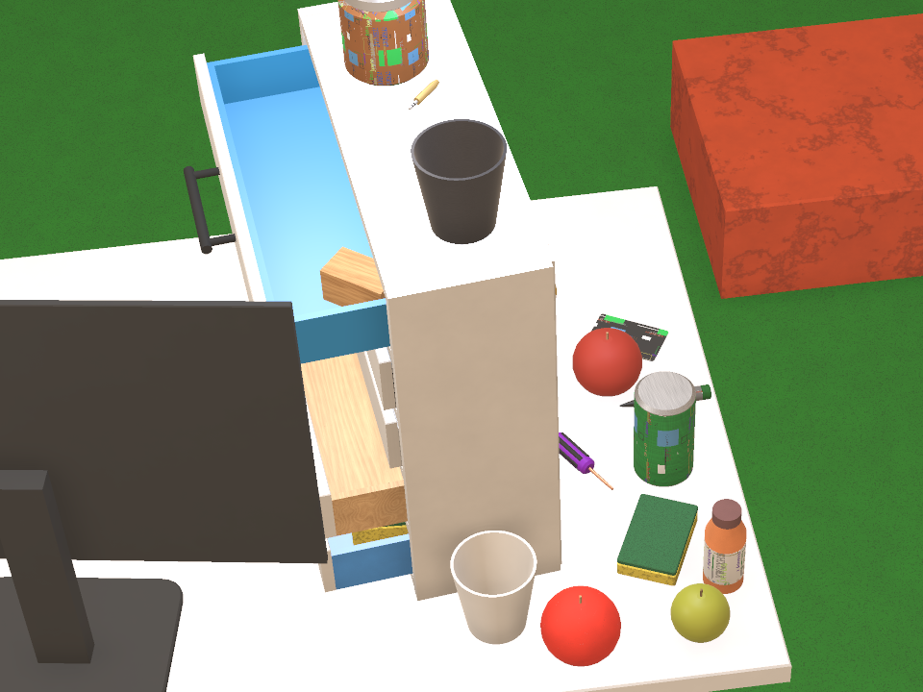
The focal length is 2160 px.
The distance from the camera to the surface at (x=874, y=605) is three hundred twenty-six centimetres.
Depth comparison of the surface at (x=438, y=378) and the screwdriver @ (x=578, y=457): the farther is the screwdriver @ (x=578, y=457).
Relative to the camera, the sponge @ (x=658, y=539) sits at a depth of two hundred thirty centimetres.
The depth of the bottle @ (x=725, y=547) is two hundred twenty-two centimetres.
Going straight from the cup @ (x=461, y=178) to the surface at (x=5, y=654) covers seventy-three centimetres.
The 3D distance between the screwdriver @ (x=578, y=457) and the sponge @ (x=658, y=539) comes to fifteen centimetres.
